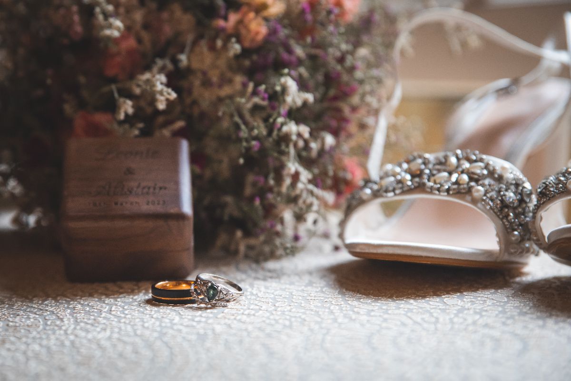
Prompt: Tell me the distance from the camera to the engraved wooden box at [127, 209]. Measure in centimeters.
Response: 33.4 centimeters

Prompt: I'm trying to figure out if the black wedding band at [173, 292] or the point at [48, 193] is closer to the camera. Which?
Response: the black wedding band at [173, 292]

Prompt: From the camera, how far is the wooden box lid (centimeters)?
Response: 34.5 centimeters

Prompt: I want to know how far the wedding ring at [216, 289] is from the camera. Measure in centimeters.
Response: 31.5 centimeters

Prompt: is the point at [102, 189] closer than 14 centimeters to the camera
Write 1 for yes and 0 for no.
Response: 0

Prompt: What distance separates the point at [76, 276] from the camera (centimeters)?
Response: 34.4 centimeters

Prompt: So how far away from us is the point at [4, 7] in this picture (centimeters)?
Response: 42.3 centimeters

